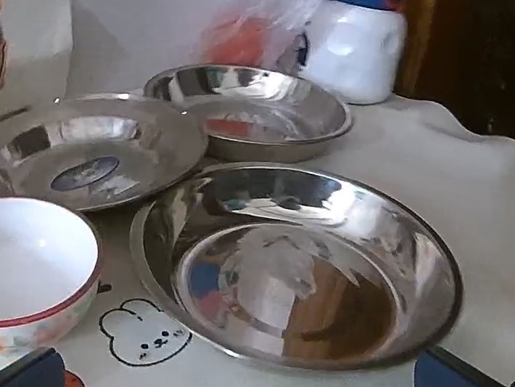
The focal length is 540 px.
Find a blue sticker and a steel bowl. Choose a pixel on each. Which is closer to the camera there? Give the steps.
Blue sticker: at (98, 168), depth ≈ 34.4 cm
Steel bowl: at (291, 266), depth ≈ 29.2 cm
Depths: 29.2 < 34.4
Closer to the camera: steel bowl
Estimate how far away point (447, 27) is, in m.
0.578
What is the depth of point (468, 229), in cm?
35.9
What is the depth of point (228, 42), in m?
0.475
